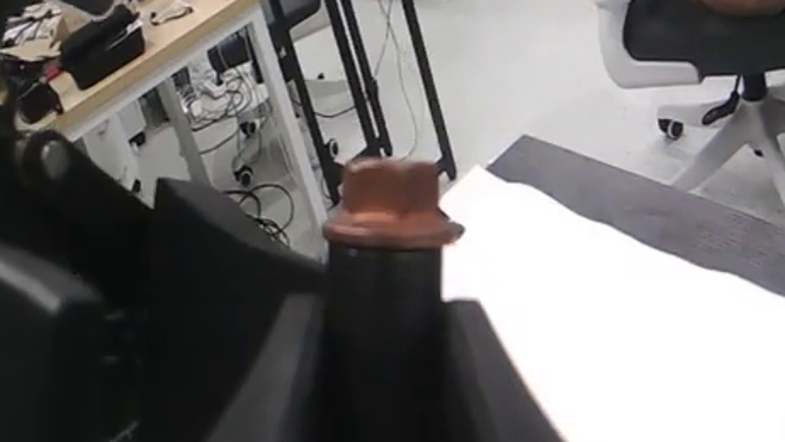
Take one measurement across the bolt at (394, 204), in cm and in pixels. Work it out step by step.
Real size ≈ 1.2 cm
Opposite edges: (393, 247), (397, 161)
Size in the image = sqrt((397 - 393)^2 + (247 - 161)^2) = 86 px
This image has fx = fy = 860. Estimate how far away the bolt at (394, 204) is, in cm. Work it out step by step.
Depth = focal length * real size / size in the image = 860 * 1.2 / 86 = 12.0 cm
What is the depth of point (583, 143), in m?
2.215
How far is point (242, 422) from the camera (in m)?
0.091
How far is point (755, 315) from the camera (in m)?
0.548
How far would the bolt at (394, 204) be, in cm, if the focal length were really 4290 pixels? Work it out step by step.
Depth = focal length * real size / size in the image = 4290 * 1.2 / 86 = 59.9 cm
